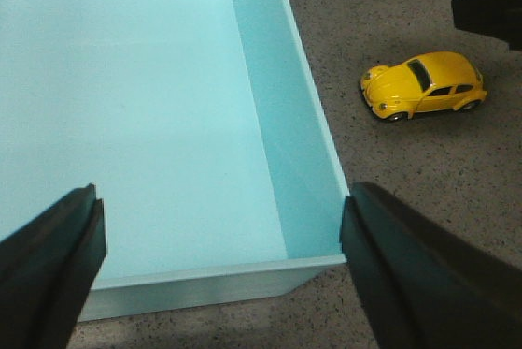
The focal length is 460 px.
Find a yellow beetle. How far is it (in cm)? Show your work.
Position in the image: (435, 80)
Edges: (363, 94), (481, 76)
Span in the image = √((481 - 363)² + (94 - 76)²) = 119 px
True span ≈ 9.2 cm
Depth = focal length · true span / span in the image = 460 · 9.2 / 119 = 35.6 cm
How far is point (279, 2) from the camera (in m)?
0.29
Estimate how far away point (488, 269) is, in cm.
7.1
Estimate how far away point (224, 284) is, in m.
0.23
